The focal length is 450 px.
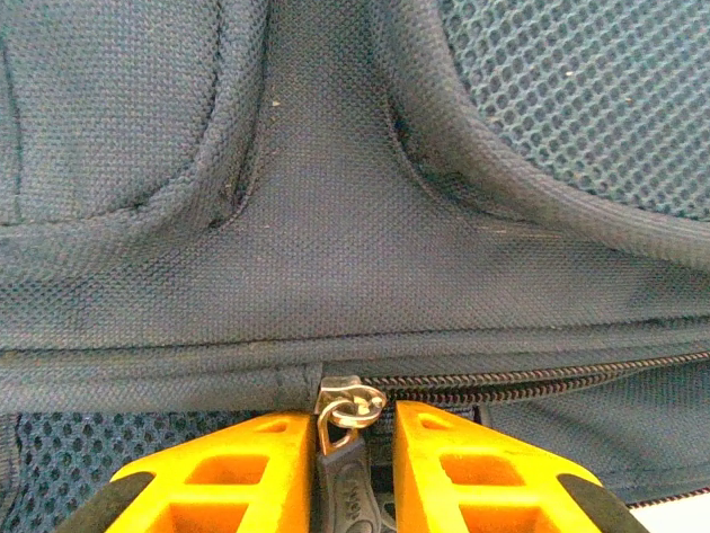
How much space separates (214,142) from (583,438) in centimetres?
10.5

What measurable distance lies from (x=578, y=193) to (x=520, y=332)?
0.034 m

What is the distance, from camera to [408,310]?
0.289 feet

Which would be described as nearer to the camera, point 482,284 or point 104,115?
point 104,115

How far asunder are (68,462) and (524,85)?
105 mm

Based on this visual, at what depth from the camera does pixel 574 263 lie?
0.088 meters

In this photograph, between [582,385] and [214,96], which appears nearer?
[214,96]

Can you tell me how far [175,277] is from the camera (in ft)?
0.246

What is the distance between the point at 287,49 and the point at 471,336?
62 millimetres

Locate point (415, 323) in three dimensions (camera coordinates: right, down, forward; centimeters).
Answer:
(1.2, 1.2, 9.0)

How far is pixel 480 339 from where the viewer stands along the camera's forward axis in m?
0.088

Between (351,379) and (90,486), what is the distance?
2.23 inches

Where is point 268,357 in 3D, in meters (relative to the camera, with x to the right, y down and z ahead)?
(-0.016, 0.016, 0.080)

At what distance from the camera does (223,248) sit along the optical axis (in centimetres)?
7.6

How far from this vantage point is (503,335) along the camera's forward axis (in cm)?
8.8

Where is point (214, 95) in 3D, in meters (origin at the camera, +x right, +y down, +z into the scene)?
(-0.021, -0.025, 0.065)

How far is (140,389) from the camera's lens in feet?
0.251

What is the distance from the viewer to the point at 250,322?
7.8 centimetres

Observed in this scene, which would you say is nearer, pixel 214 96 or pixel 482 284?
pixel 214 96

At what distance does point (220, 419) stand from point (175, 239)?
39 millimetres

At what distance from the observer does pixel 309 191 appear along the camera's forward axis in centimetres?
7.7
